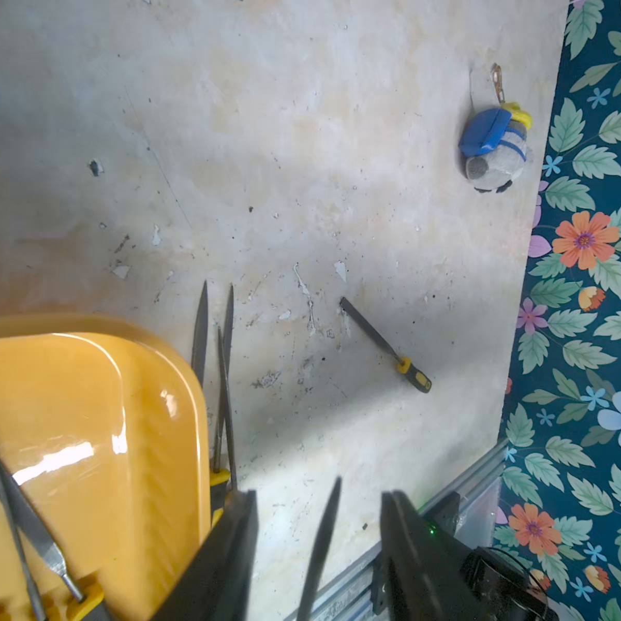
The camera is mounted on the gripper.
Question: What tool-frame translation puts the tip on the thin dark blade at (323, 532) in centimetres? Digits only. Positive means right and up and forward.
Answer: [-0.5, -23.7, +14.4]

